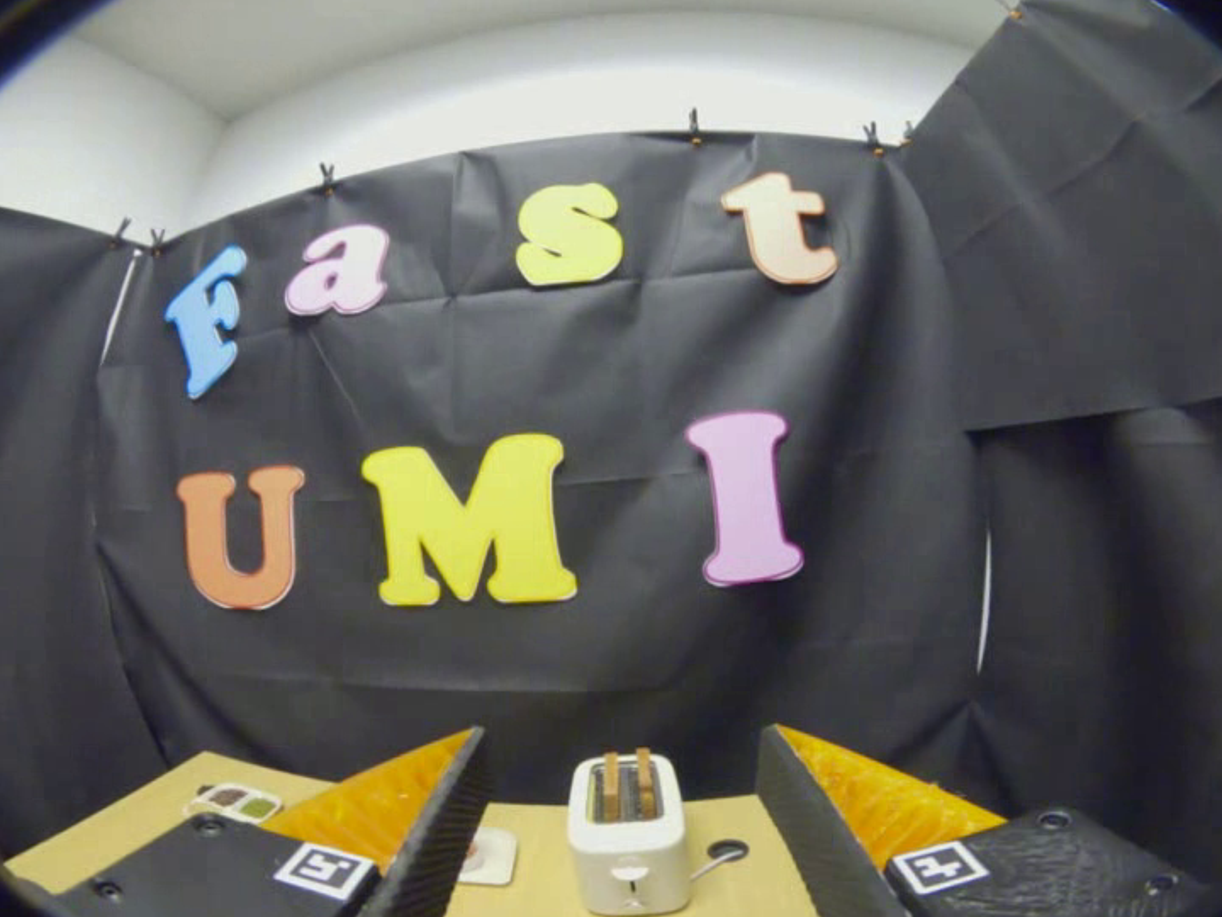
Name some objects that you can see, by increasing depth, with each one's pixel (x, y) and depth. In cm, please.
white toaster: [627, 819]; 47.4 cm
blue foam letter: [207, 304]; 84.0 cm
pink foam letter: [752, 545]; 84.9 cm
yellow foam letter: [508, 510]; 86.4 cm
pink foam letter: [341, 274]; 86.5 cm
black cloth: [800, 279]; 88.0 cm
yellow foam letter: [569, 236]; 89.0 cm

